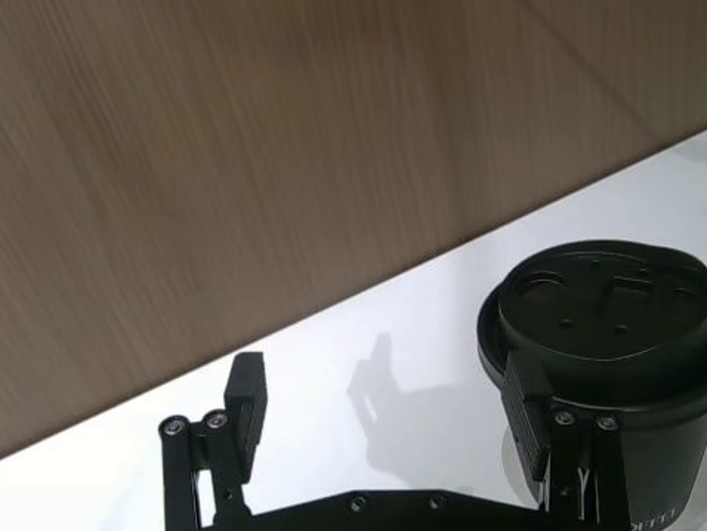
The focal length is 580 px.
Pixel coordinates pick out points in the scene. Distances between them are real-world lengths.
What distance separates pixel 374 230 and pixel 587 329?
0.254 m

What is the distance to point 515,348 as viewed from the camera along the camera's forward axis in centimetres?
18.4

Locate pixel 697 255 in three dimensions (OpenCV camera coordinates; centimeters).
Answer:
(22.8, -0.7, 37.9)

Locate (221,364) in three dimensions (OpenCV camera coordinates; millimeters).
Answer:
(-90, 67, 400)

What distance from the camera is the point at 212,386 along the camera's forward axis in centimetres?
38.3

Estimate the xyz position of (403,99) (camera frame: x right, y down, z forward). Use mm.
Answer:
(33, -110, 384)

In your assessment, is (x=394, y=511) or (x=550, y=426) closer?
(x=394, y=511)

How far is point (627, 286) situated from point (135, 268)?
0.913 feet

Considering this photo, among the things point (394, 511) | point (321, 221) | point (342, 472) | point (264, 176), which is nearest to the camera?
point (394, 511)

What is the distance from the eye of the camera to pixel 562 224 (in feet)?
1.469

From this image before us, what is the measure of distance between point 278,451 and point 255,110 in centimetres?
19.8

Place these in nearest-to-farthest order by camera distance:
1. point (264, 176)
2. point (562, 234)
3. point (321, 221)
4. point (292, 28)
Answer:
point (292, 28) → point (264, 176) → point (321, 221) → point (562, 234)

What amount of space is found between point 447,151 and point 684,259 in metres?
0.243

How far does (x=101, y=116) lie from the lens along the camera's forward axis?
0.310 m

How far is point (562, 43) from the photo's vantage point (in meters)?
0.421

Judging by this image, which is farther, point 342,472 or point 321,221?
point 321,221

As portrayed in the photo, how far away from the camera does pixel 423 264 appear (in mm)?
449

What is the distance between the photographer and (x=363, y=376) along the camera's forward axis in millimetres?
361

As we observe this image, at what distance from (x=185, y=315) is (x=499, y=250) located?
231mm

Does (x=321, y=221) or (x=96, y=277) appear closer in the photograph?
(x=96, y=277)

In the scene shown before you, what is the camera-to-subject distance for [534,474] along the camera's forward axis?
14.4cm

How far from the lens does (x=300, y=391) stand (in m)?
0.364

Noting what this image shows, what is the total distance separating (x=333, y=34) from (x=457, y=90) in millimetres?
101
